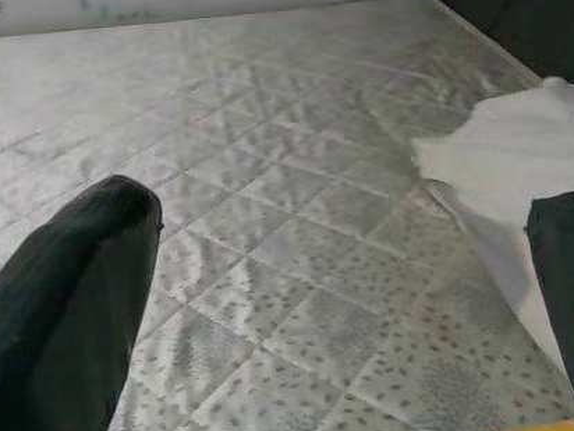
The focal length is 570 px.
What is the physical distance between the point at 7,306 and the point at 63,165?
853 millimetres

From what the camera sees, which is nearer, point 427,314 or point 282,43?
point 427,314

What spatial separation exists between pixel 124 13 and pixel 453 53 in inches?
29.98

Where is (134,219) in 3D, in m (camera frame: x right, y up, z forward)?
(-0.023, -0.001, 0.087)

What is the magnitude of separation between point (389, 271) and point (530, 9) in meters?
0.633

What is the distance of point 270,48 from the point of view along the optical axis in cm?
117.1

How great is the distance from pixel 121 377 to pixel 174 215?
66.7 cm

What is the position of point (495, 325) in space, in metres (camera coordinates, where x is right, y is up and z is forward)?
(0.212, -0.111, 0.582)

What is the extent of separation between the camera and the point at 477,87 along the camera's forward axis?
3.243ft

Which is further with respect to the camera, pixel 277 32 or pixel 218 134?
pixel 277 32

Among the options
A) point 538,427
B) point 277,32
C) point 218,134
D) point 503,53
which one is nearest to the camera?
point 538,427

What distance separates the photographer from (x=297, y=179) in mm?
798

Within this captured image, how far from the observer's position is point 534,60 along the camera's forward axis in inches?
39.54

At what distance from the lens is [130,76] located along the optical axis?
3.601 ft

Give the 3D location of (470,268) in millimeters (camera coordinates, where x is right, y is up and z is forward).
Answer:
(209, -60, 649)

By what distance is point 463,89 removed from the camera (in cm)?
98.3

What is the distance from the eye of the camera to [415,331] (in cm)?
58.1

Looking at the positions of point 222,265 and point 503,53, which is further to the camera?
point 503,53

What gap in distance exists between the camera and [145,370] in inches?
21.98

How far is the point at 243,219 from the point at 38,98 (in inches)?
21.56

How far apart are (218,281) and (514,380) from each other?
32.1 centimetres

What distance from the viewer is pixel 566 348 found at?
0.310ft

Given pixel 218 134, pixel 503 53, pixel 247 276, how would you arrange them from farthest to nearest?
pixel 503 53 > pixel 218 134 > pixel 247 276
